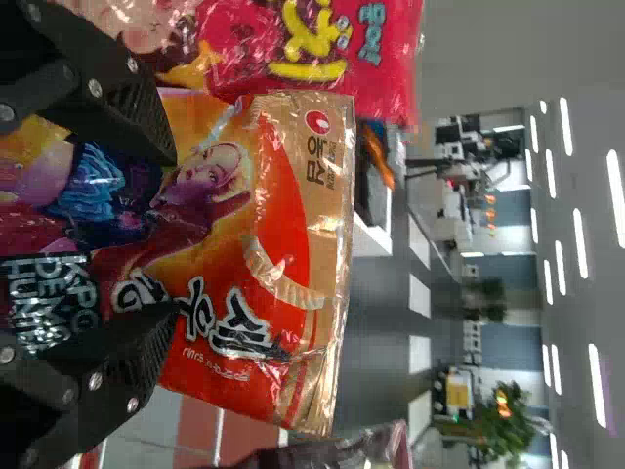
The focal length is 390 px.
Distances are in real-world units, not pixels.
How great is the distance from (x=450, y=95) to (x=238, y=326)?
200.6 centimetres

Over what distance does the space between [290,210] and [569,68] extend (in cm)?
196.2

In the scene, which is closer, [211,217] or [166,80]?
[211,217]

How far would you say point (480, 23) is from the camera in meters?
1.52

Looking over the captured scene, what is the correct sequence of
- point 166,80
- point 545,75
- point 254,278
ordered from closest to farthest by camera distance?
point 254,278 → point 166,80 → point 545,75

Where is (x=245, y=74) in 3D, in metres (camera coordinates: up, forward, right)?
(0.082, 0.200, -0.037)

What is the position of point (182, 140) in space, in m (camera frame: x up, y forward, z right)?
(0.038, 0.156, -0.055)

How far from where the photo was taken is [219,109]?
157mm

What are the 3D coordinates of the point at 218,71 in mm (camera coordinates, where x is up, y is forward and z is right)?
(83, 197, -51)

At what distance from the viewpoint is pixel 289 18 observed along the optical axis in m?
0.20

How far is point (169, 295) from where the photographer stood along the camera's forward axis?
146 mm

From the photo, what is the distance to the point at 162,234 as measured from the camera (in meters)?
0.15

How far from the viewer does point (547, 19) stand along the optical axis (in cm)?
145.1

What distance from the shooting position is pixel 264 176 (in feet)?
0.46

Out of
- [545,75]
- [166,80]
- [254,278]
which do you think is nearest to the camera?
[254,278]

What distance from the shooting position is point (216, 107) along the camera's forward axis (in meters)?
0.16

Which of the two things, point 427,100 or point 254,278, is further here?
point 427,100

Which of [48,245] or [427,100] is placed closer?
[48,245]

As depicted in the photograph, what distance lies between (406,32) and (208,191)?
0.468 feet

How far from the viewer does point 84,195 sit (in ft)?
0.48

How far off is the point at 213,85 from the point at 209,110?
4.8 centimetres

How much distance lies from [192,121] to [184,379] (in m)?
0.10

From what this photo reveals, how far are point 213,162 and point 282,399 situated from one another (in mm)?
92
